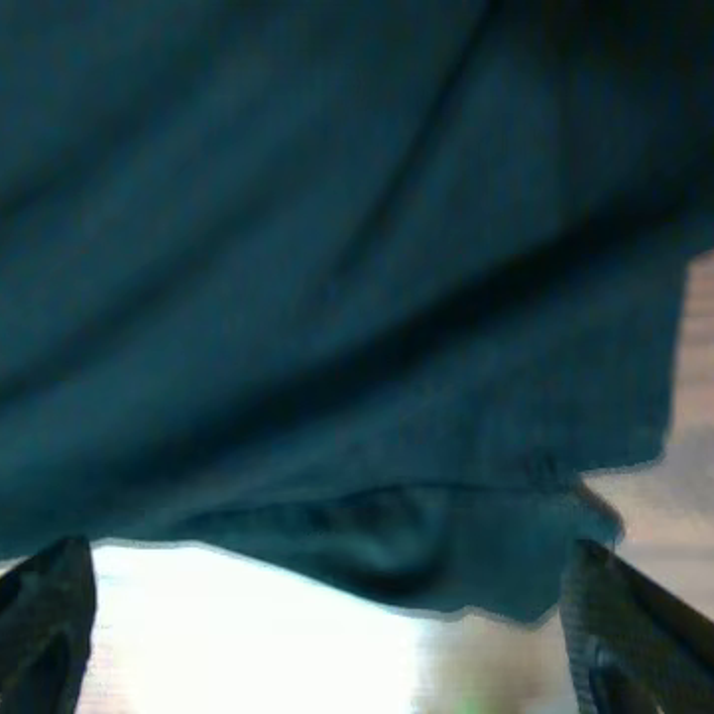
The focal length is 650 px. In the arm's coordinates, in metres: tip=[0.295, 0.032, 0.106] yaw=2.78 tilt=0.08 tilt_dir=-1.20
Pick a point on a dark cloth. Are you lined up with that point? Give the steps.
Dark cloth: at (183, 268)
Where the gripper would land: (352, 327)
Offset right in the picture ≈ -0.054 m
Offset up in the picture ≈ 0.018 m
Picture right, in the arm's axes = (cos(yaw), sin(yaw)) = (cos(2.78), sin(2.78)) = (-0.935, 0.354)
Picture up, in the arm's axes = (-sin(yaw), cos(yaw)) = (-0.354, -0.935)
Move = offset right × picture right + offset up × picture up = -0.054 × (-0.935, 0.354) + 0.018 × (-0.354, -0.935) = (0.044, -0.036) m
Goal = tip + move = (0.295, 0.032) + (0.044, -0.036) = (0.339, -0.004) m
Length of the move = √(0.044² + (-0.036)²) = 0.057 m
Lined up (within 0.02 m)? 0.057 ≥ 0.02, so no
